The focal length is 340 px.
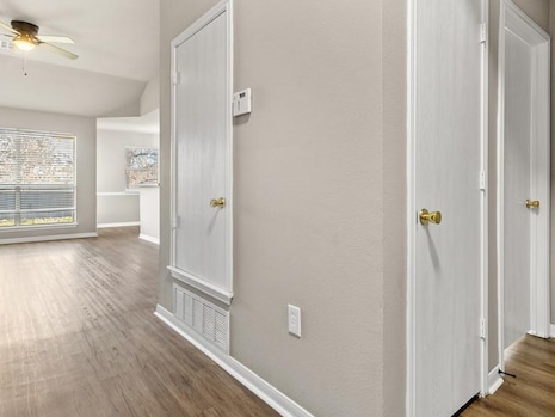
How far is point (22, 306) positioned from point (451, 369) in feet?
11.5

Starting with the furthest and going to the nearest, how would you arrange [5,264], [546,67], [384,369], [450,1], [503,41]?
[5,264]
[546,67]
[503,41]
[450,1]
[384,369]

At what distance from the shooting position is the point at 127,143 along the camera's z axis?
9284mm

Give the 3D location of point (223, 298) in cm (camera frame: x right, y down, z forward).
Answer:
(-32, 53, 208)

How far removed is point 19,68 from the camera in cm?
551

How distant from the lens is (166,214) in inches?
111

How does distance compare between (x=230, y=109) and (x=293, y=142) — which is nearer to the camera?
(x=293, y=142)

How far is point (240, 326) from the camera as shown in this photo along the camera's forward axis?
1979 mm

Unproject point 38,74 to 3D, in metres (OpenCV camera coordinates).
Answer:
(-3.93, -2.21, 5.73)

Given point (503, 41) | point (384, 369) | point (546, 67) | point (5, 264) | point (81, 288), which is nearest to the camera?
point (384, 369)

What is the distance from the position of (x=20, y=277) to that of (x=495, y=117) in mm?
5037

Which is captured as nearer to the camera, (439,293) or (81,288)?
(439,293)

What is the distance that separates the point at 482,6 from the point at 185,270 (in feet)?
7.93

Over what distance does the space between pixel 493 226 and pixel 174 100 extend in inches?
91.1

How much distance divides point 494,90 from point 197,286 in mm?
2148

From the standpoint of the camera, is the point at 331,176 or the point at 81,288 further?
the point at 81,288

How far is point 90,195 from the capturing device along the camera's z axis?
7514 millimetres

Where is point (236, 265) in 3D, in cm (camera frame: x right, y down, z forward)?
(-23, 32, 199)

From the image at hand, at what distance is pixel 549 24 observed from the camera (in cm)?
241

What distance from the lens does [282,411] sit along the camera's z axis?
65.6 inches

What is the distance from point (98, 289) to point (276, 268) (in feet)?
9.19

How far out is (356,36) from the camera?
1263 millimetres

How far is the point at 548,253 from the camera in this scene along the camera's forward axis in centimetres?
244
